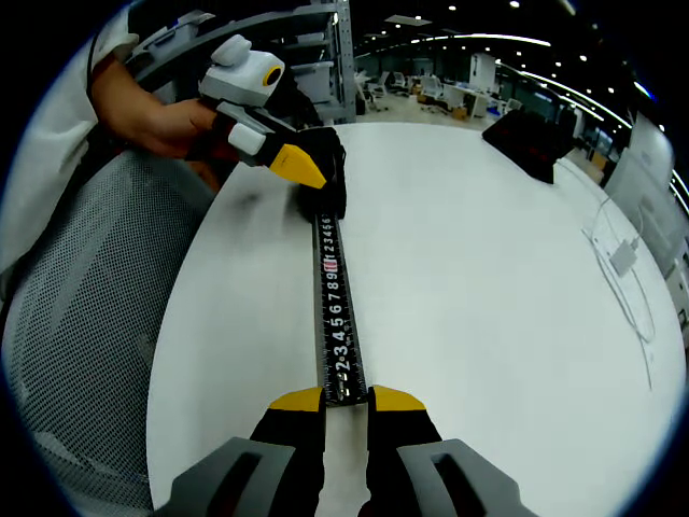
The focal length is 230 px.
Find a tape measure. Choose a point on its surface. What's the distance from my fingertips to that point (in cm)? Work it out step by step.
Where the fingertips would meet: pixel (354, 377), depth: about 12.5 cm
Tape measure: pixel (342, 381), depth: about 11.3 cm
Forward = object depth - fingertip depth = 11.3 - 12.5 = -1.2 cm
Right of the fingertips: about -0.6 cm
Down from the fingertips: about -0.4 cm
Total distance = sqrt(forward^2 + right^2 + down^2) = sqrt((-1.2)^2 + (-0.6)^2 + (-0.4)^2) = 1.4 cm
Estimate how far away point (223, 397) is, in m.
0.125
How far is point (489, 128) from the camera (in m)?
0.419
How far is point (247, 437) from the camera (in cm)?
10.8
